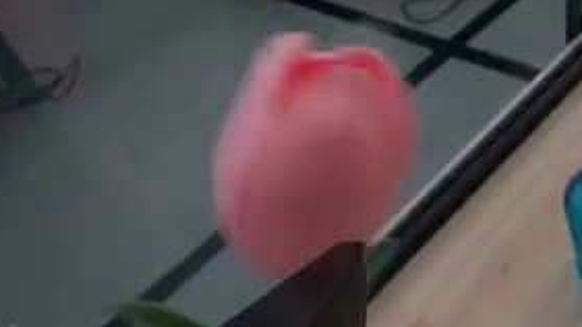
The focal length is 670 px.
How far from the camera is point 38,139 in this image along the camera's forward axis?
8.032 ft

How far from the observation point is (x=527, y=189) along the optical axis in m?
0.51

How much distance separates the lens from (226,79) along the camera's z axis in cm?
237.3

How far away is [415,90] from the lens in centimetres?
200.4

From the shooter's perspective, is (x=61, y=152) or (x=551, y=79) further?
(x=61, y=152)

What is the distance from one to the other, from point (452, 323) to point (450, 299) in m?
0.02

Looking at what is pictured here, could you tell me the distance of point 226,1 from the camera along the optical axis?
2.81 meters

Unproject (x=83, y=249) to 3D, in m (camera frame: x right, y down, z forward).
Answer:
(-0.543, 0.233, 1.971)

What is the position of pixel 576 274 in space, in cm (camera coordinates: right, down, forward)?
(19.6, 7.7, 43.4)

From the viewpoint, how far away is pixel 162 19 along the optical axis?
285.5 centimetres

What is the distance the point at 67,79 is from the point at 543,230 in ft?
8.11

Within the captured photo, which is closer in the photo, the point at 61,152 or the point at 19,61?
the point at 61,152

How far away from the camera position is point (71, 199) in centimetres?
214.6

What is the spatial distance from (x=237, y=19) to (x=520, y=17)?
3.606 ft

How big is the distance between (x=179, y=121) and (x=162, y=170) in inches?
9.11

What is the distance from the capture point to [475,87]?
1.92m

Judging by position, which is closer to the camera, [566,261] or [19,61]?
[566,261]

